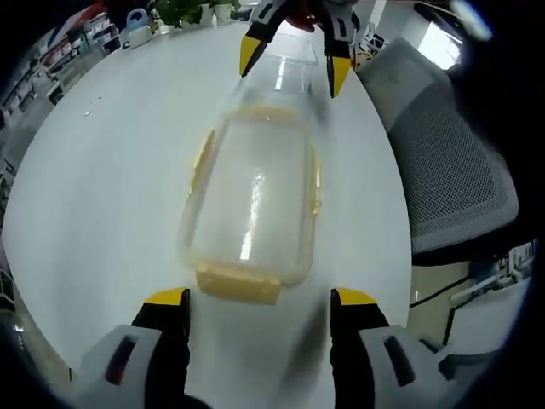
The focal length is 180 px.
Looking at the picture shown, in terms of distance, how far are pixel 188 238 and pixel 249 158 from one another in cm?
9.6

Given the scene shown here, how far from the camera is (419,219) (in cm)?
17.1

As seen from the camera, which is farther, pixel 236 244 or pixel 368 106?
pixel 368 106

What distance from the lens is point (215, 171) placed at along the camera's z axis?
169mm

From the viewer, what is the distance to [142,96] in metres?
0.216

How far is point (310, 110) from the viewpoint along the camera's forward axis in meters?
0.221

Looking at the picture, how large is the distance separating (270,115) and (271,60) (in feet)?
0.671

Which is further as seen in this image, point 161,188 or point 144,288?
point 161,188

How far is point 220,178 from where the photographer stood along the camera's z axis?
0.166 m

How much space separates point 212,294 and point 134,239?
9.2 centimetres

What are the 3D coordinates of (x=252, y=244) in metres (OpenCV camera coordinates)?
(-0.013, 0.031, 0.146)

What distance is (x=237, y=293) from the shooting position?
0.127m

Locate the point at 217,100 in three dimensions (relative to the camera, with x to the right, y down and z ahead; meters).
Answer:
(-0.070, -0.146, 0.212)

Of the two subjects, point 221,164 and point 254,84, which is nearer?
point 221,164

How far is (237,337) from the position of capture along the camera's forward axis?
116 mm

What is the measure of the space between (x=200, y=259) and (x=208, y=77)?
0.936 feet

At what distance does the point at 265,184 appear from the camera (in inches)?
6.62

